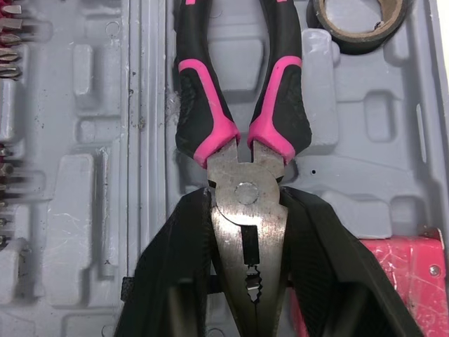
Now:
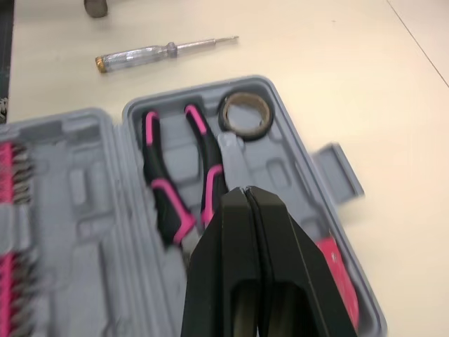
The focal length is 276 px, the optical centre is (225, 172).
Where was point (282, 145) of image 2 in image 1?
[403, 71]
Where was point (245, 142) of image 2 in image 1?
[341, 54]
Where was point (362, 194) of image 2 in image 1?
out of view
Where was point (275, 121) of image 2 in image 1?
[406, 25]
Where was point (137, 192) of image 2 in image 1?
[159, 95]
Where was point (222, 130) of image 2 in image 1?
[310, 27]
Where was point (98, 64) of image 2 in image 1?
out of view
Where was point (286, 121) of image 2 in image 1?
[429, 26]
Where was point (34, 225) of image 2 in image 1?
[22, 110]
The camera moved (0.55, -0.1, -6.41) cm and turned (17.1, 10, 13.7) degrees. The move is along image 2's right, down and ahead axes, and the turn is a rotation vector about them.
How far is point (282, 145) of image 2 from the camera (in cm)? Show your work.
Same point in image 1: (403, 71)
Lens distortion: small
With the camera's turn undone = (403, 71) rotated by (-17.1, -10, -13.7) degrees = (317, 134)
Parallax in x = 317 − 282 = 35 px
Pixels from centre = 317 − 225 = 92 px
Depth = (focal length × move right − pixels from centre × move ahead) / parallax = (276 × 0.55 − 92 × (-6.41)) / 35 = (151.8 − (-589.72)) / 35 = 741.52 / 35 = 21.2 cm
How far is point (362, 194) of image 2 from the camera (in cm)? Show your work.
Same point in image 1: out of view, so can't triangulate
Depth ≈ 17.2 cm
